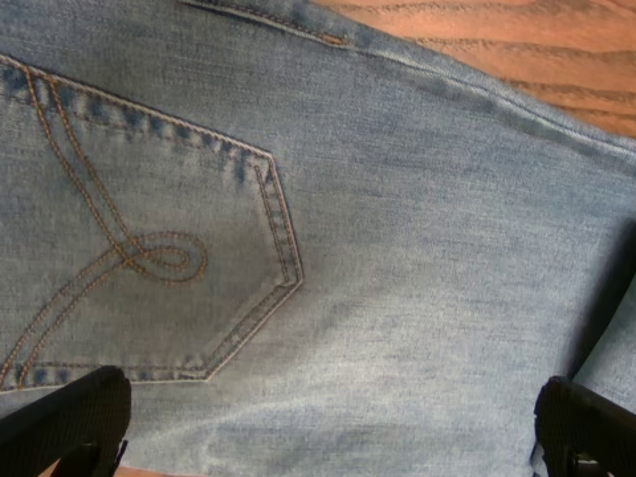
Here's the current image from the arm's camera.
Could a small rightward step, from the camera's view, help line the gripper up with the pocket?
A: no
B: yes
A

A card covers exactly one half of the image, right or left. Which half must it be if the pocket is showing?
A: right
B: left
A

